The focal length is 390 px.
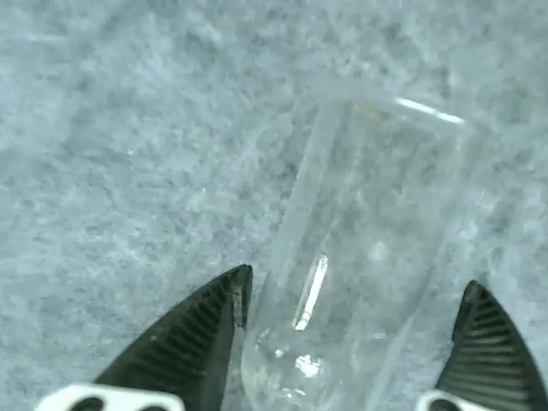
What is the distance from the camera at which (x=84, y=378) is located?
0.457ft

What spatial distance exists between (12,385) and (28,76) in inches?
4.34

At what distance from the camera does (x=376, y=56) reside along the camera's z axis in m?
0.11

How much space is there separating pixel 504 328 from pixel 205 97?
0.336 ft

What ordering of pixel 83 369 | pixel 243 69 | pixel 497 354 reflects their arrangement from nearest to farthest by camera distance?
pixel 497 354 < pixel 243 69 < pixel 83 369

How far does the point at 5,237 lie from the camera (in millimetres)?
129

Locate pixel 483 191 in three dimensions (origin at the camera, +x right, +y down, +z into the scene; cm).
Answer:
(6.2, -0.5, 12.1)

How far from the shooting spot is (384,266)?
0.13 metres

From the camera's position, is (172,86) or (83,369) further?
(83,369)

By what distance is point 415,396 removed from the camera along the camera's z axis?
13.7 centimetres

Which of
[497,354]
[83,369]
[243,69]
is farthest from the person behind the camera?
[83,369]

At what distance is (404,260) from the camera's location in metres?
0.13

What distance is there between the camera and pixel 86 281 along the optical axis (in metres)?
0.13

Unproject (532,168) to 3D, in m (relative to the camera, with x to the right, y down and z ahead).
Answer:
(0.076, -0.012, 0.119)

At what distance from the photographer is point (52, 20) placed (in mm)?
115

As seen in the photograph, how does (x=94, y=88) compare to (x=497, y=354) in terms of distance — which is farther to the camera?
(x=94, y=88)

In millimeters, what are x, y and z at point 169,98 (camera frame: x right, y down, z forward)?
(-35, -33, 118)

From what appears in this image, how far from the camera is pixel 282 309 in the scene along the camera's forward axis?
13.1 centimetres

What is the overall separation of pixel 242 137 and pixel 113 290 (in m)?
0.07

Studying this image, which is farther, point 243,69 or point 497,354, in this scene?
point 243,69

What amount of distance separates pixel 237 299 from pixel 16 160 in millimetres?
84

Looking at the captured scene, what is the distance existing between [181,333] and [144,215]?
4.7 centimetres

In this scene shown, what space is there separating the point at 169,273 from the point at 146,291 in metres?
0.01
